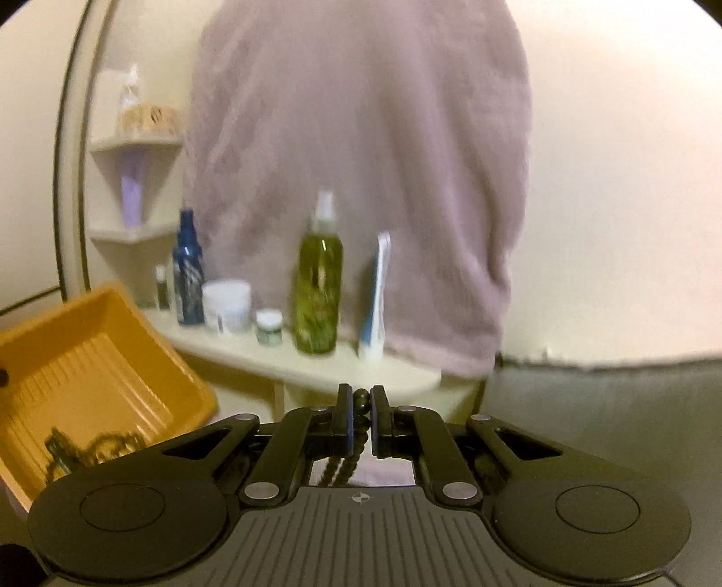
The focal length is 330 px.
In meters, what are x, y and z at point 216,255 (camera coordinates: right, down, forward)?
(-0.183, -0.073, 0.407)

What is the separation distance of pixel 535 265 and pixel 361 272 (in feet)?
0.686

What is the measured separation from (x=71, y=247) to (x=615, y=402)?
2.581ft

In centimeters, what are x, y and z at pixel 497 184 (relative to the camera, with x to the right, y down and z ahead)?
(14.0, -12.8, 30.4)

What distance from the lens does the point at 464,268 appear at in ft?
1.118

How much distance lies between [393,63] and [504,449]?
0.363 meters

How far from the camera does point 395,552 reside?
41 mm

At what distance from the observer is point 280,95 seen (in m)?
0.326

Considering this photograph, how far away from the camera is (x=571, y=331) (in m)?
0.375

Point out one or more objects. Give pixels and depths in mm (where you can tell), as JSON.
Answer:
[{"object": "dark bead necklace", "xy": [361, 398]}, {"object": "grey cushion", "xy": [608, 398], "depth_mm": 182}, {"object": "mauve towel", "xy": [352, 149], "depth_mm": 331}]

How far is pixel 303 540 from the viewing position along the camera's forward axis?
4.4cm

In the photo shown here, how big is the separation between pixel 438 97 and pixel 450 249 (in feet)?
0.534

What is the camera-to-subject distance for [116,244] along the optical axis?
16.61 inches

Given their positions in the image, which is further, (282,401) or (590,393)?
(282,401)

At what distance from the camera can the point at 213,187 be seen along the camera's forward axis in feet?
1.255

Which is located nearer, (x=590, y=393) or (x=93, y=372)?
(x=590, y=393)

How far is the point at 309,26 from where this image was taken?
0.287 metres

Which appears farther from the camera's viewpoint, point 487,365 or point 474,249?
point 487,365
